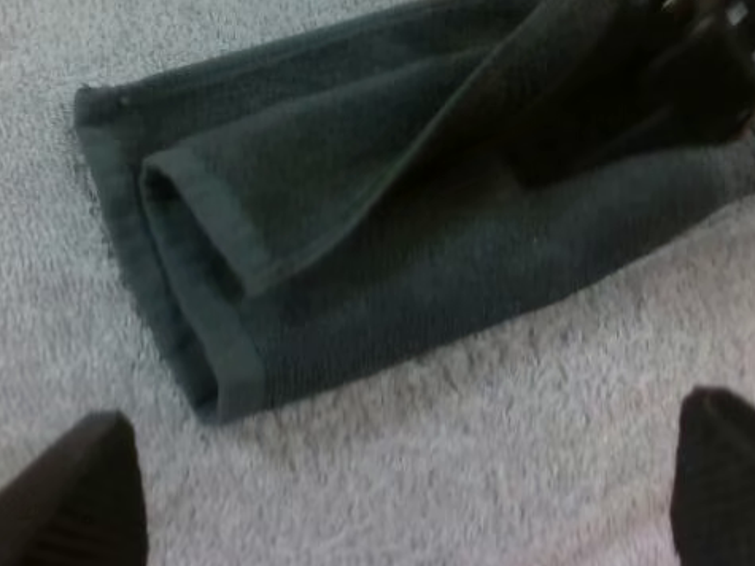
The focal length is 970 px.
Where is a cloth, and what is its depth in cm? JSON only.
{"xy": [320, 215], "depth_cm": 32.0}
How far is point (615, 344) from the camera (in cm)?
34.7
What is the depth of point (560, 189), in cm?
35.1
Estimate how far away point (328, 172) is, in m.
0.327
